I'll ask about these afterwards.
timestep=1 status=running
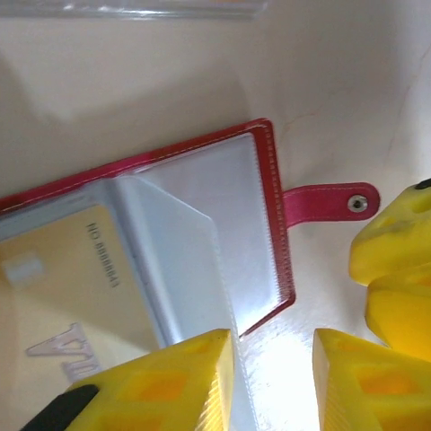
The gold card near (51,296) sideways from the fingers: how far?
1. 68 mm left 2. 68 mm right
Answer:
1
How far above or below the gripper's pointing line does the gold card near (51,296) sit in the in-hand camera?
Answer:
3 mm up
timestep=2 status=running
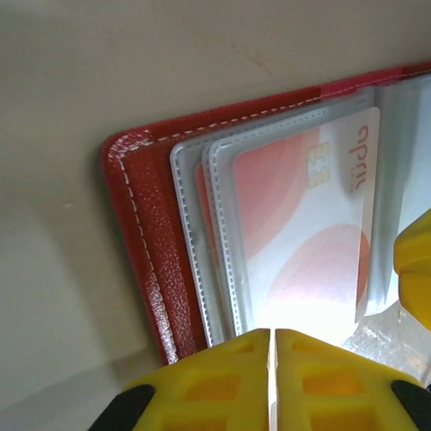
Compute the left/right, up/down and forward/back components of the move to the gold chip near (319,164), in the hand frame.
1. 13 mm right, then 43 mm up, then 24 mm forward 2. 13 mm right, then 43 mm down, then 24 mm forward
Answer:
1
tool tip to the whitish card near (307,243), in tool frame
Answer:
10 mm right, then 19 mm up, then 22 mm forward
